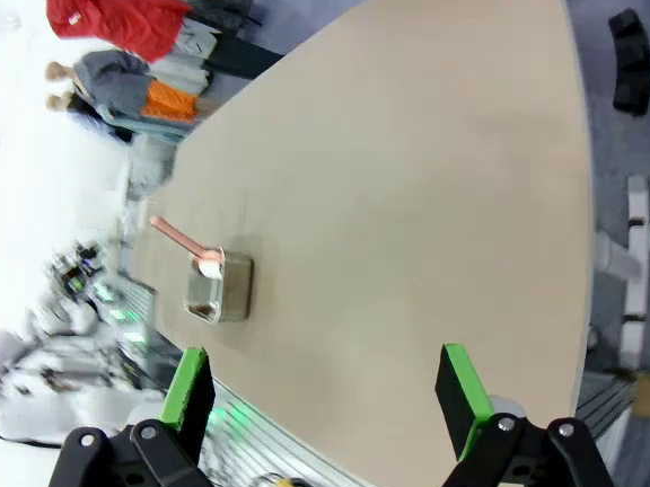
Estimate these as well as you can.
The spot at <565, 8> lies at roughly 0.27 meters from the camera.
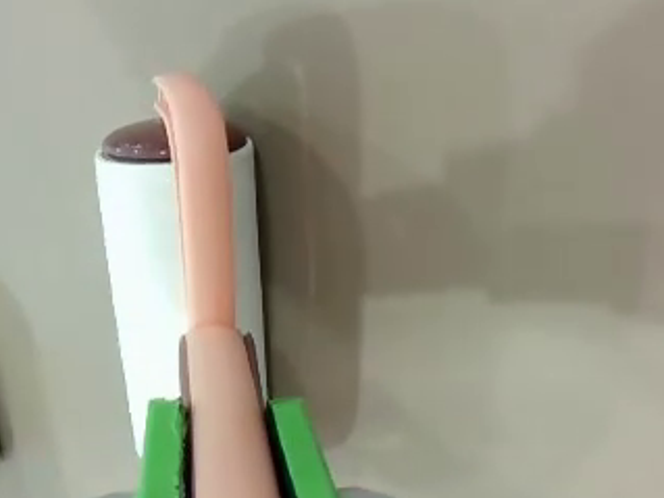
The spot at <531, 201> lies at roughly 0.17 meters from the camera.
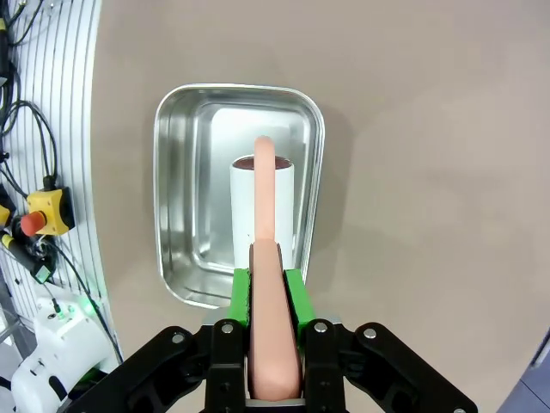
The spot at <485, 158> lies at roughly 0.24 meters from the camera.
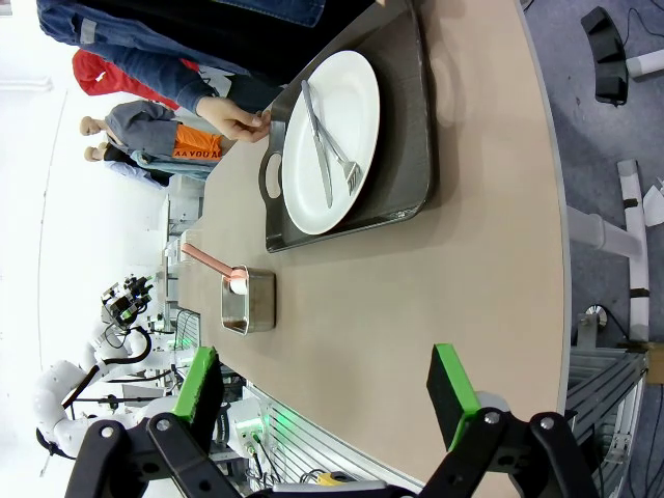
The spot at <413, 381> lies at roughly 0.36 meters from the camera.
